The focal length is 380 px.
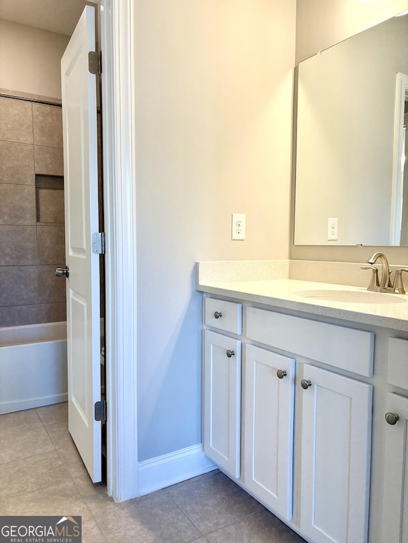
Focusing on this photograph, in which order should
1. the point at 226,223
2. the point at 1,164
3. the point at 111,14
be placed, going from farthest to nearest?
1. the point at 1,164
2. the point at 226,223
3. the point at 111,14

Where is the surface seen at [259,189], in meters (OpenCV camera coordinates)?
(0.26, -0.39, 1.81)

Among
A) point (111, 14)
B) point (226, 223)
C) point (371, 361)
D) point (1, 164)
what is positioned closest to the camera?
point (371, 361)

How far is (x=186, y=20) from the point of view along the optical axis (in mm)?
1563

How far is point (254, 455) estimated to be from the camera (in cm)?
138

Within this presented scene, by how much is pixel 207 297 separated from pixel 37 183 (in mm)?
2049

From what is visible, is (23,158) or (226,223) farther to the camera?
(23,158)

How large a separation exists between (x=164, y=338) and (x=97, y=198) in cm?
64

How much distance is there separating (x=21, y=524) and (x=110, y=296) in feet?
2.89

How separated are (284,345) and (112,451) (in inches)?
33.1

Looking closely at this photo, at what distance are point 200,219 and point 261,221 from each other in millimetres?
344

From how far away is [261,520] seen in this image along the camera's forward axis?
1.43 metres

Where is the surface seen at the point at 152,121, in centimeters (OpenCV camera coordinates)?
(-20, -59, 151)

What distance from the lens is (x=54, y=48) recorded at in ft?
9.55

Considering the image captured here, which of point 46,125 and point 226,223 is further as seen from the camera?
point 46,125

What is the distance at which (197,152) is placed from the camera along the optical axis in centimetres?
163

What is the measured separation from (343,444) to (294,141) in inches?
56.0

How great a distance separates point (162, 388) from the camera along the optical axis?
1.62 meters

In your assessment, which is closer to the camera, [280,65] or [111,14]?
[111,14]

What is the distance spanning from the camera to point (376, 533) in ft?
3.22

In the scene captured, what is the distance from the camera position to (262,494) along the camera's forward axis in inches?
52.8

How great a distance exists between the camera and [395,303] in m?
1.21

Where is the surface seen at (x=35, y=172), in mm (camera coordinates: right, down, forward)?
(-1294, -763, 2926)
